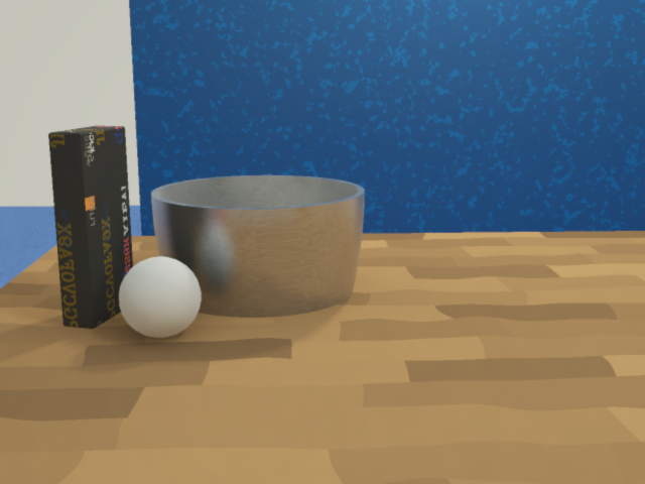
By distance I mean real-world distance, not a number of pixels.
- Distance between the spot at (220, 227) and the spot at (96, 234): 63mm
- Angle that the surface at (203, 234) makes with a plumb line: 3°
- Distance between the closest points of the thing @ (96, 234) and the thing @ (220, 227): 13mm
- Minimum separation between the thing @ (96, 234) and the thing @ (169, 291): 18mm
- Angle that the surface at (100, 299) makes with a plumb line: 0°
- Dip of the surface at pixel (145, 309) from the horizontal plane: 90°
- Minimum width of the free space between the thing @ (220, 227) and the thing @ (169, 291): 15mm
